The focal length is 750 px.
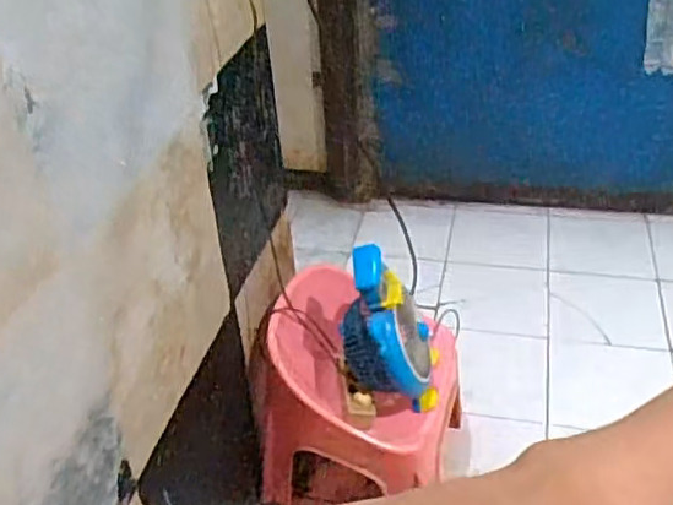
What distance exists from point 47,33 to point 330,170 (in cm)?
161.3

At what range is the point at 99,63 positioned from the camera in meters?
0.838

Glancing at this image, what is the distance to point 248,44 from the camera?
1180mm

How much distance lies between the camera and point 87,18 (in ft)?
2.703

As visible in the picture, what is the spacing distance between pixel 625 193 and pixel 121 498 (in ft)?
6.039

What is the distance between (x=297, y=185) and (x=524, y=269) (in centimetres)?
71.3

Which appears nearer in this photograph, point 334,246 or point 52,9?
point 52,9

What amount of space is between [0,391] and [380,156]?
5.646 feet

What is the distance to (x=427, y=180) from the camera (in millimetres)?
2409

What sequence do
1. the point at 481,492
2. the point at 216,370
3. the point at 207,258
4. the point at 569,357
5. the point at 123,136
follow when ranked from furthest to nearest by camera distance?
the point at 569,357 → the point at 216,370 → the point at 207,258 → the point at 123,136 → the point at 481,492

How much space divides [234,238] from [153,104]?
0.383 meters

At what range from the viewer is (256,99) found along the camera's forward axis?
1.281 meters

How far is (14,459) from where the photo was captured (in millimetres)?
769

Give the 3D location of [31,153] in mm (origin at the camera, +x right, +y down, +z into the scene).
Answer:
(-303, -98, 737)

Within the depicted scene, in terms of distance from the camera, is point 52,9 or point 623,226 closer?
point 52,9

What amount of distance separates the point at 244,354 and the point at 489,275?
0.921m

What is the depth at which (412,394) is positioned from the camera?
1437mm

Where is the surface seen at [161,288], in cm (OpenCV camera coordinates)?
(-24.7, 5.1, 105.0)

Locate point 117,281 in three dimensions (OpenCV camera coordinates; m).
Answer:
(-0.278, 0.037, 0.945)

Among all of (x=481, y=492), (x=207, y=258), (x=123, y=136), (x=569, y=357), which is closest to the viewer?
(x=481, y=492)

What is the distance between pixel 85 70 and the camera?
2.636 feet

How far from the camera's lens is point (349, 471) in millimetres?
1475

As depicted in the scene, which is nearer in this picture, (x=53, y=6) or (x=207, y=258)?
(x=53, y=6)
